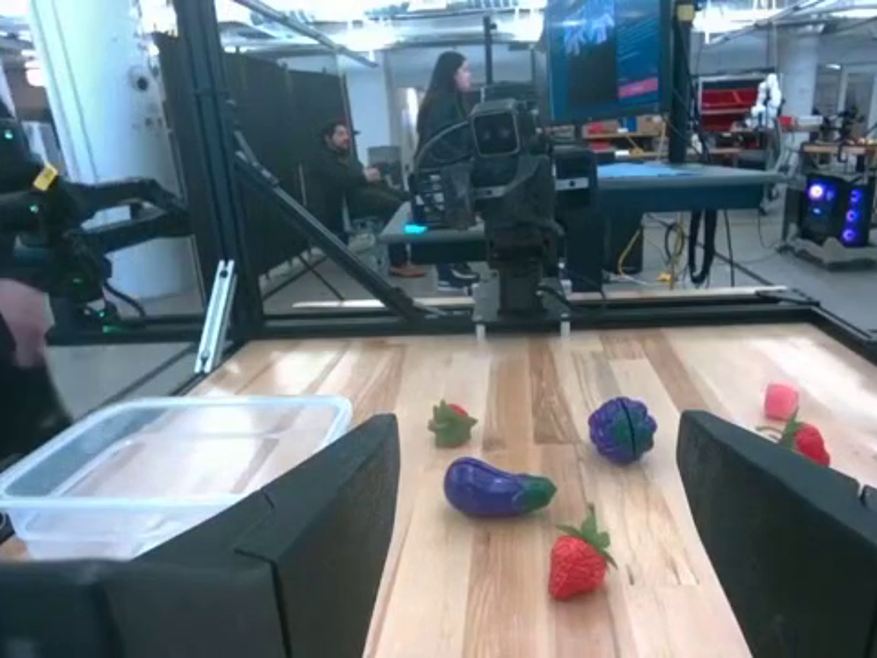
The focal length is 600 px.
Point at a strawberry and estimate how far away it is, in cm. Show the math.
Pixel: (581, 558)
Edge pixels: (550, 570), (609, 538)
Size in pixels = √((609 - 550)² + (570 - 538)²) = 67 px
Actual size ≈ 3.9 cm
Depth = focal length × actual size / size in pixels = 600 × 3.9 / 67 = 34.9 cm
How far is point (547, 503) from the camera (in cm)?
39.3
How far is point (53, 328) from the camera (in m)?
0.78
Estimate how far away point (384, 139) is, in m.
4.45
